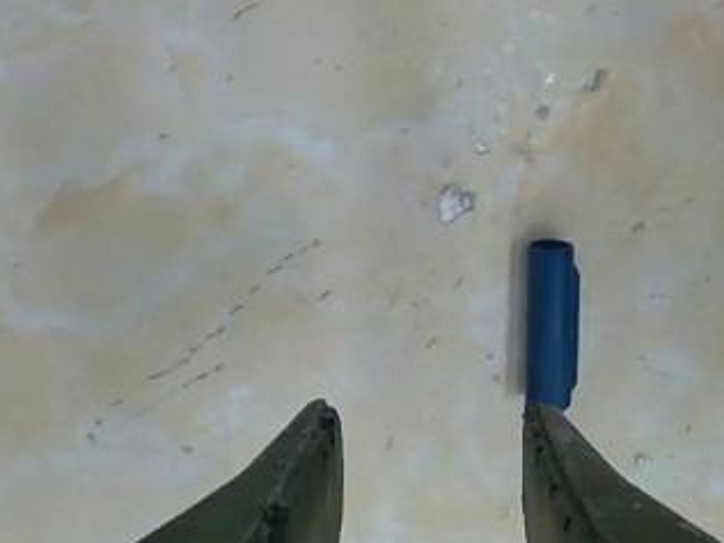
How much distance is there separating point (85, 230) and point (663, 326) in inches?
5.55

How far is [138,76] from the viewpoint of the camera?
0.186 metres

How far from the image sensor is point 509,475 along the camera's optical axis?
0.229 metres

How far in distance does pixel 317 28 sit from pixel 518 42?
45 mm

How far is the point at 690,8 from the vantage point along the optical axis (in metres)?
0.204

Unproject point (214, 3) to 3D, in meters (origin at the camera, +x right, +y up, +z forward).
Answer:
(-0.029, 0.054, 0.185)

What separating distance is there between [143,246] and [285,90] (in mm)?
45

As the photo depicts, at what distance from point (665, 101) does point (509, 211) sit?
0.150 feet

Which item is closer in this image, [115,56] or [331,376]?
[115,56]

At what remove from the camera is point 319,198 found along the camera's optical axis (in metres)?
0.199

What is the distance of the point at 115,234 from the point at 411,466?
0.090m

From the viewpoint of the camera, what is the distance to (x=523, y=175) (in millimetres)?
207

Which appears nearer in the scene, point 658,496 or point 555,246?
point 555,246

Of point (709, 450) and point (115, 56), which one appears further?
point (709, 450)

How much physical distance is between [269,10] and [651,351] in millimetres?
126

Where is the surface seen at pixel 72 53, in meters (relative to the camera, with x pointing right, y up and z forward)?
(-0.057, 0.043, 0.182)

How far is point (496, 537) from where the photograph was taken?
233 millimetres

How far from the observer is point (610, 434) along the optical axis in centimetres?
23.1

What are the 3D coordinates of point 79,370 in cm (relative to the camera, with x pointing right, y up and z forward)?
(-6.1, -2.2, 19.9)

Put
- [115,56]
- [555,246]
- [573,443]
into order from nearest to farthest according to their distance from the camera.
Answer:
[573,443]
[115,56]
[555,246]

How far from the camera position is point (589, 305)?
220 mm

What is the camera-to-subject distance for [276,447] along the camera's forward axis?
0.122m

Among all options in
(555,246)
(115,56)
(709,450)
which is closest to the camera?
(115,56)
